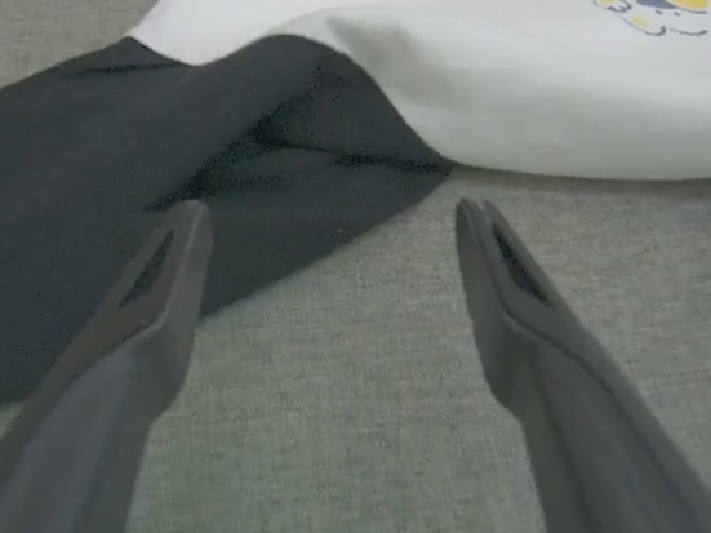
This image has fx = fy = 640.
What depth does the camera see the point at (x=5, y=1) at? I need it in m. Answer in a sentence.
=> It's about 0.205m away.
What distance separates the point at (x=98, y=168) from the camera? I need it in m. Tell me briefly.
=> Roughly 0.156m.
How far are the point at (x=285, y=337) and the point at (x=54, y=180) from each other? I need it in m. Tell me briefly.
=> approx 0.071m
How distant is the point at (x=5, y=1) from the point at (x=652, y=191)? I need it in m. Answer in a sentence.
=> It comes to 0.228m.
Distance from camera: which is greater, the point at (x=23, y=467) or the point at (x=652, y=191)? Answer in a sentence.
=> The point at (x=652, y=191) sits farther back.
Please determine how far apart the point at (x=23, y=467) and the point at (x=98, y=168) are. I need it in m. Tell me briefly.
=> Looks like 0.107m.
